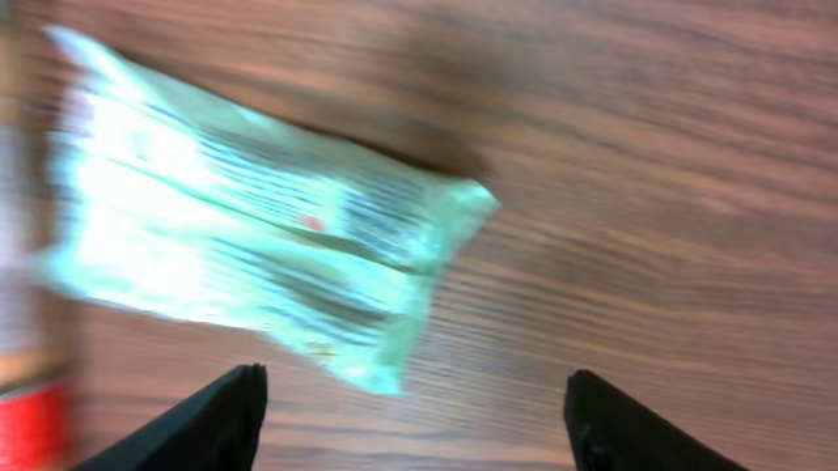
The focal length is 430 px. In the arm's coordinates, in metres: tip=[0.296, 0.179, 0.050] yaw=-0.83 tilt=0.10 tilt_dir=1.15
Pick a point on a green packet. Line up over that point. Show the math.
Green packet: at (245, 224)
Where the gripper would land: (421, 299)
Offset right in the picture ≈ -0.049 m
Offset up in the picture ≈ 0.026 m
Picture right, in the arm's axes = (cos(yaw), sin(yaw)) = (cos(-0.83), sin(-0.83)) = (0.675, -0.738)
Picture up, in the arm's axes = (-sin(yaw), cos(yaw)) = (0.738, 0.675)
Move = offset right · picture right + offset up · picture up = -0.049 · (0.675, -0.738) + 0.026 · (0.738, 0.675) = (-0.014, 0.054) m
New position = tip + move = (0.296, 0.179) + (-0.014, 0.054) = (0.282, 0.233) m
Distance to move = √((-0.014)² + 0.054²) = 0.056 m
Lined up already (within 0.02 m)? 0.056 ≥ 0.02, so no
